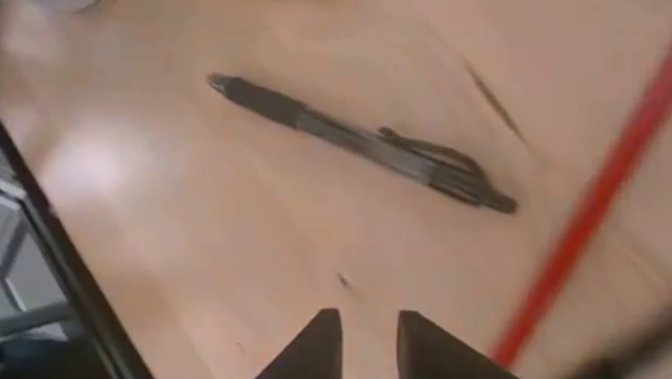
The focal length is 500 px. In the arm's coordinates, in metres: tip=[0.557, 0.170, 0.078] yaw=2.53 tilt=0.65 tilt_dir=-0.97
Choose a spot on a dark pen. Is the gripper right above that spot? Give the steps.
Dark pen: at (421, 160)
Going straight down, the gripper lands at: (489, 276)
Offset right in the picture: about -0.023 m
Offset up in the picture: about 0.039 m
Picture right, in the arm's axes = (cos(yaw), sin(yaw)) = (cos(2.53), sin(2.53)) = (-0.819, 0.574)
Picture up, in the arm's axes = (-sin(yaw), cos(yaw)) = (-0.574, -0.819)
Move = offset right * picture right + offset up * picture up = -0.023 * (-0.819, 0.574) + 0.039 * (-0.574, -0.819) = (-0.004, -0.045) m
Goal = tip + move = (0.557, 0.170) + (-0.004, -0.045) = (0.553, 0.125) m
Distance to move = sqrt((-0.004)^2 + (-0.045)^2) = 0.045 m
Lined up (within 0.02 m)? 0.045 >= 0.02, so no
